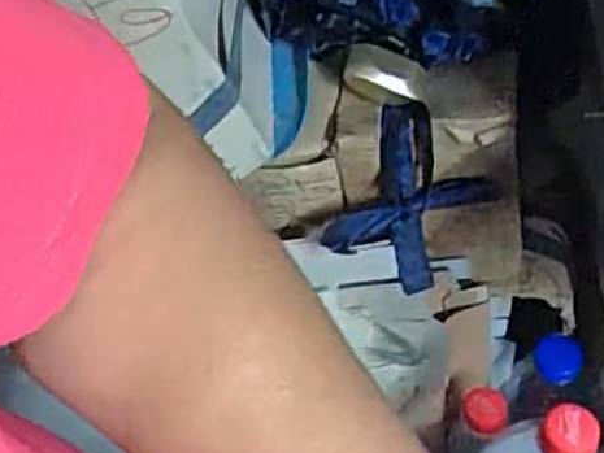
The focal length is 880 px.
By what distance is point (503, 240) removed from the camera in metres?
0.609

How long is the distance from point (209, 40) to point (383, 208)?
0.153 meters

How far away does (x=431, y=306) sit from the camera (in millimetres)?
610

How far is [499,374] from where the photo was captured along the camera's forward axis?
68.6cm

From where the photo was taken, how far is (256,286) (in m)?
0.262

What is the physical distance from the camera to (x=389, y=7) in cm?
53.7

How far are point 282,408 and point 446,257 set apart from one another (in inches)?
15.11

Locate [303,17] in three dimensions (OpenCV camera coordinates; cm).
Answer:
(0.1, -13.3, 55.9)

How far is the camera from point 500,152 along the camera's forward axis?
1.712ft

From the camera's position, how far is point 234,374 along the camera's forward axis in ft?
0.785

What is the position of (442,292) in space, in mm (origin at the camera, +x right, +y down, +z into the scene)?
(96, 45, 610)

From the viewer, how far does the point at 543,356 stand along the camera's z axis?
2.006 feet

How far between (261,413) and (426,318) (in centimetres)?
38.7

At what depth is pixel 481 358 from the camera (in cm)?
66.1

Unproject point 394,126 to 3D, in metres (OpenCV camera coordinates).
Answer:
(0.056, -0.061, 0.537)
